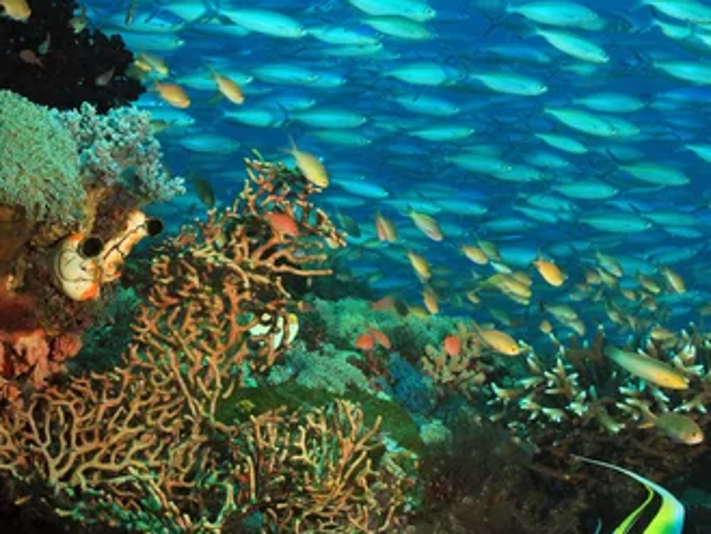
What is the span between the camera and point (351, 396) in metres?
5.49

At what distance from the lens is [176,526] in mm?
3265

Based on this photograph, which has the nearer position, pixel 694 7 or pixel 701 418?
pixel 701 418

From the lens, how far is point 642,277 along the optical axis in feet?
37.4

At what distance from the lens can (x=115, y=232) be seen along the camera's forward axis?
418 centimetres

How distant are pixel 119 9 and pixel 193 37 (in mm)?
2560

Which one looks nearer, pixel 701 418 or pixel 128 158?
pixel 128 158

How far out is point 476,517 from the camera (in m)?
4.63

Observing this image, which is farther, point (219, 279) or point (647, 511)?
point (219, 279)

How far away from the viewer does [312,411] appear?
4.18 m

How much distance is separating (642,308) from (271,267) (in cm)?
1028

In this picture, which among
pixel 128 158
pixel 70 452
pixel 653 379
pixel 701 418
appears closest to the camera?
pixel 70 452

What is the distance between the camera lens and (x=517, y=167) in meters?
18.7

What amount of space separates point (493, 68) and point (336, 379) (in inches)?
584

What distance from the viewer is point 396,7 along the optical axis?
14.6 metres

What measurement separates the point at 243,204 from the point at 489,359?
421cm

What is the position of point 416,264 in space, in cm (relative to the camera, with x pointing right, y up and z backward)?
(65, 3, -889)

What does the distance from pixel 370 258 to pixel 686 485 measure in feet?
41.6

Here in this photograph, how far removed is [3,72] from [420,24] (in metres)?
11.6

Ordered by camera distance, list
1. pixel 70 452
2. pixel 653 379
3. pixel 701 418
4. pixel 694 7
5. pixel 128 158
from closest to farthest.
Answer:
pixel 70 452 → pixel 128 158 → pixel 653 379 → pixel 701 418 → pixel 694 7

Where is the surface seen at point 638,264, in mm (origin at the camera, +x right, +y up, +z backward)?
(6769, 61, -19871)

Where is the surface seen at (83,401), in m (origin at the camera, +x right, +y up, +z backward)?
(-1.26, -0.62, -3.72)

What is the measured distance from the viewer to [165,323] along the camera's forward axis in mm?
4528
